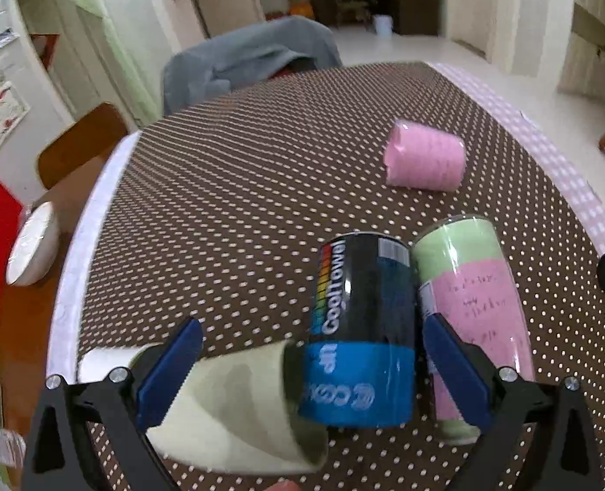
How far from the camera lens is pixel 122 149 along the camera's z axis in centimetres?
43.4

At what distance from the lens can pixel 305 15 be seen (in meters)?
3.037

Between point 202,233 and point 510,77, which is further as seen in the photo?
point 510,77

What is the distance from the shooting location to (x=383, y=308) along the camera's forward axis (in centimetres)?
13.3

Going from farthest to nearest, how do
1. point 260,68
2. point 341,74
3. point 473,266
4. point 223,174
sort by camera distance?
point 260,68
point 341,74
point 223,174
point 473,266

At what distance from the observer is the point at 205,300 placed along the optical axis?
0.731 feet

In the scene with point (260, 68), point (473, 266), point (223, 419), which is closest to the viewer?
point (223, 419)

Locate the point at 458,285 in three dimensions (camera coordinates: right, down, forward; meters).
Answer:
(0.089, 0.023, 0.133)

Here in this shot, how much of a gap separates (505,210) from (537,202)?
0.184ft

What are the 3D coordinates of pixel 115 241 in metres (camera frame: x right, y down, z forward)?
(-0.243, -0.005, 0.288)

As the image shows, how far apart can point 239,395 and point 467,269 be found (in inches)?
5.48

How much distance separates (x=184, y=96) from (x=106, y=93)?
62.80 inches

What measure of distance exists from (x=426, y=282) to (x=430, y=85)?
1.268ft

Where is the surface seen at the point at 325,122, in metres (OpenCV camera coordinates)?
(0.030, -0.163, 0.330)

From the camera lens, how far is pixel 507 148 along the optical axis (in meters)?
0.255

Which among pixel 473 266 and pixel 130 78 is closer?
pixel 473 266

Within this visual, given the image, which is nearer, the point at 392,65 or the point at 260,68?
the point at 392,65

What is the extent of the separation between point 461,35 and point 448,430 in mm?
4226

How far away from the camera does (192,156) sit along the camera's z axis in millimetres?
347

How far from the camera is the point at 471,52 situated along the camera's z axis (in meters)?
2.117

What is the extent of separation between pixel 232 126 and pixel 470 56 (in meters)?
3.259

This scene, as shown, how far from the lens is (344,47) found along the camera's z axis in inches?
92.93

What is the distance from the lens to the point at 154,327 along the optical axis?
0.216 meters
